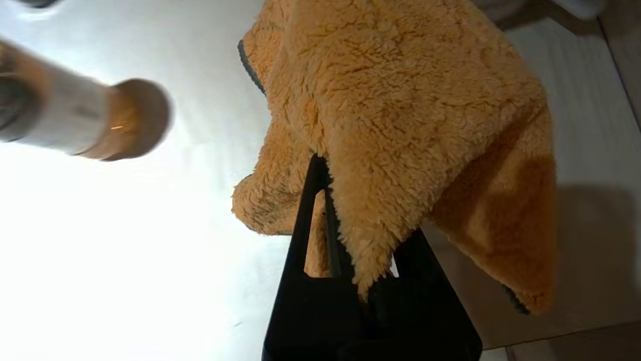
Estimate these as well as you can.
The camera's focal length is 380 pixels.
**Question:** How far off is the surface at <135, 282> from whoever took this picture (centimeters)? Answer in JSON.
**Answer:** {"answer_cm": 31.6}

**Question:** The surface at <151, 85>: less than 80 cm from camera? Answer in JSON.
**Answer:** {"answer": true}

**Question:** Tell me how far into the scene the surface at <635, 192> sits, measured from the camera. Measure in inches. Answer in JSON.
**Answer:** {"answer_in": 9.9}

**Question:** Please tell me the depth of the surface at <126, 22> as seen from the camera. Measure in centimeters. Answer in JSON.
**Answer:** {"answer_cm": 34.5}

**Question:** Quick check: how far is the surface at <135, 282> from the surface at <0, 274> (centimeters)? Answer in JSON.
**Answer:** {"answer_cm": 13.9}

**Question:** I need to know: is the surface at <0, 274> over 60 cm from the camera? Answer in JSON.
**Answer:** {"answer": false}

